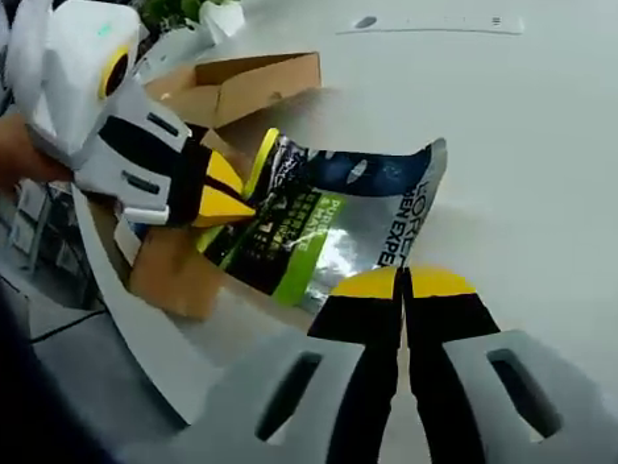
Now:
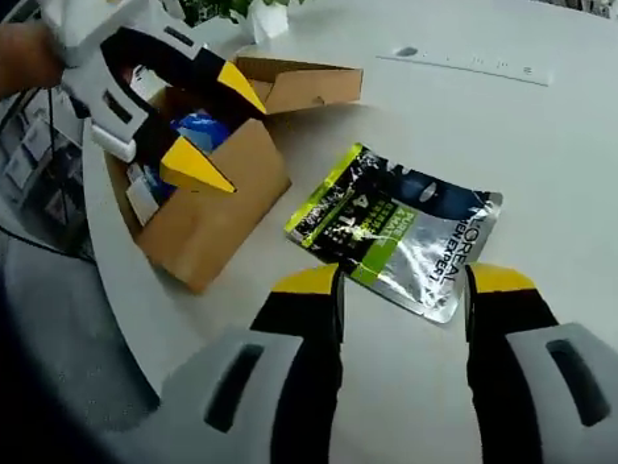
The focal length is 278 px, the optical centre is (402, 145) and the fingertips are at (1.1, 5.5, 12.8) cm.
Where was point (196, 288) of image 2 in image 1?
[197, 316]
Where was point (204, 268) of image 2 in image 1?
[201, 295]
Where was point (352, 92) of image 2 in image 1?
[310, 79]
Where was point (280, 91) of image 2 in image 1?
[230, 98]
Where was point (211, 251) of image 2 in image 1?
[203, 276]
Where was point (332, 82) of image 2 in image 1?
[288, 73]
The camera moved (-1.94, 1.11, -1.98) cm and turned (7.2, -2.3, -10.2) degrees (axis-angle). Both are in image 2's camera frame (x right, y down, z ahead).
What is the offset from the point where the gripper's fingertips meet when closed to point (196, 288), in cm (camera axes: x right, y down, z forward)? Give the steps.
Match in image 1: (197, 316)
Lens distortion: too large to triangulate
Depth ≈ 16.9 cm
Right of the camera ≈ -17.9 cm
Down from the camera ≈ 12.5 cm
Offset = (right, down, depth) − fingertips = (-17.9, 12.5, 16.9) − (1.1, 5.5, 12.8) = (-19.0, 7.0, 4.1) cm
Is that point where the fingertips would close? no
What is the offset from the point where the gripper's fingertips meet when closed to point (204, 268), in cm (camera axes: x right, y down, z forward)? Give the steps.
Match in image 1: (201, 295)
Lens distortion: too large to triangulate
Depth ≈ 17.8 cm
Right of the camera ≈ -17.0 cm
Down from the camera ≈ 10.6 cm
Offset = (right, down, depth) − fingertips = (-17.0, 10.6, 17.8) − (1.1, 5.5, 12.8) = (-18.1, 5.1, 5.0) cm
Is that point where the fingertips would close? no
